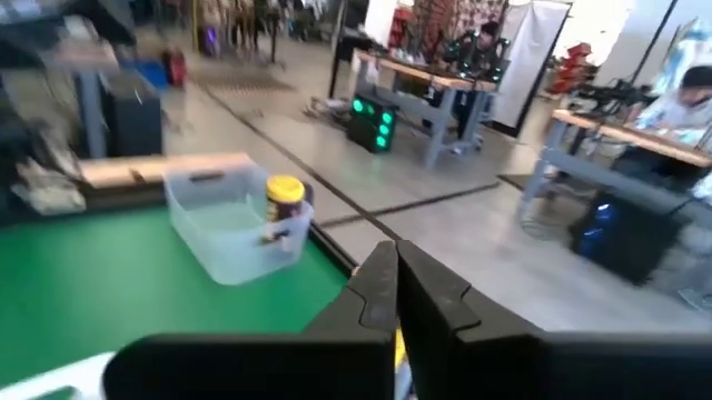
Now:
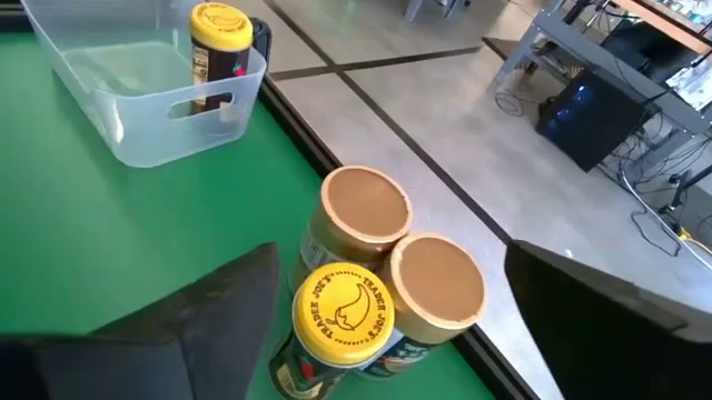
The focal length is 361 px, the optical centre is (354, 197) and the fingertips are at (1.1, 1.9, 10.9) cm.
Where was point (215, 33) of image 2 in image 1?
[281, 192]
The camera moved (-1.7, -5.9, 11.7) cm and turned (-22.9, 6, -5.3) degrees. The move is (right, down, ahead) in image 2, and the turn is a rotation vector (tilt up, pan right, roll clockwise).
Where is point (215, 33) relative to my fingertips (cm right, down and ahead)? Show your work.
Match in image 1: (281, 192)
Lens distortion: small, but the point shifts too little to triangulate reliably
Depth ≈ 28.3 cm
Right of the camera ≈ -11.0 cm
Down from the camera ≈ -13.0 cm
From the fingertips = (right, down, depth) - fingertips = (-11.0, -13.0, 28.3) - (1.1, 1.9, 10.9) = (-12.1, -14.9, 17.4) cm
Between the fingers? no
